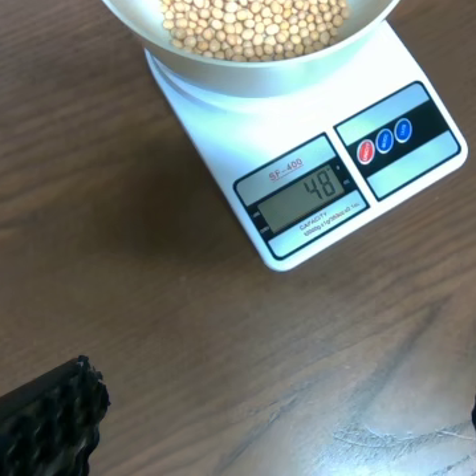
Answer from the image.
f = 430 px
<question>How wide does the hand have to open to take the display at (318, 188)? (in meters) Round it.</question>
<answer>That'd be about 0.02 meters.</answer>
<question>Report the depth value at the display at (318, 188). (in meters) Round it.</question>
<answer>Approximately 0.27 meters.</answer>
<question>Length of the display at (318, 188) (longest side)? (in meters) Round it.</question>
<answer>close to 0.05 meters</answer>
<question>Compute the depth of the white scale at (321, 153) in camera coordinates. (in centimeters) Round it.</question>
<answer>That's 27 centimeters.</answer>
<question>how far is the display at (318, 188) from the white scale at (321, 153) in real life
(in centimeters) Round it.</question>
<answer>Roughly 2 centimeters in a straight line.</answer>
